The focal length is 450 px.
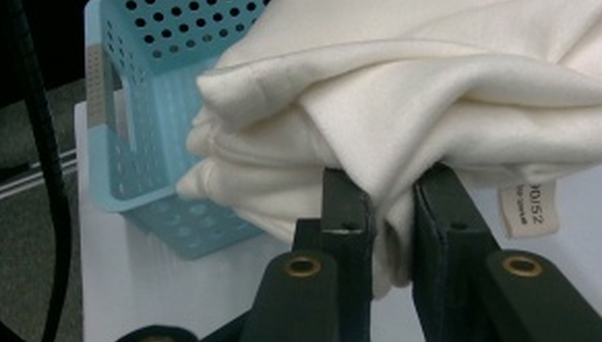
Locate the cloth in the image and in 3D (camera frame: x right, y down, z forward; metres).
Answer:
[487,63], at (0.038, -0.022, 0.089)

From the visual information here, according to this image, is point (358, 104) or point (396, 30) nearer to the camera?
point (358, 104)

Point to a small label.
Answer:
[526,208]

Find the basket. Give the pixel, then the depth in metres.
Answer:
(149, 73), 0.397 metres

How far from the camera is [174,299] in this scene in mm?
285

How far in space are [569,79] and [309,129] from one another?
0.191 feet

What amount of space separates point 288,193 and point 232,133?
22 millimetres

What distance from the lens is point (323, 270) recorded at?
0.229 feet

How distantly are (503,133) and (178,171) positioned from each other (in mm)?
280

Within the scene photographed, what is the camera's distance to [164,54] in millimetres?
394

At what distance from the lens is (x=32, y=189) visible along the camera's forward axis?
128.1 cm

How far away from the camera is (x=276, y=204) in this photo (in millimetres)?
125

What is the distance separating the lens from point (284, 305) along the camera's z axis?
0.204 feet

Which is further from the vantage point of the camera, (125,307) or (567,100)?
(125,307)

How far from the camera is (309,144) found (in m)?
0.105

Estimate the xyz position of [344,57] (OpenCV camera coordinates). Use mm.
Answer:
(9, -24, 96)

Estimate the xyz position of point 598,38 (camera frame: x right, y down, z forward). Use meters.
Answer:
(0.067, -0.030, 0.094)

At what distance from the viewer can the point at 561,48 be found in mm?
96

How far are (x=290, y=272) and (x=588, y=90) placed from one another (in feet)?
0.248

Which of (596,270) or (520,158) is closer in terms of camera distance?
(520,158)
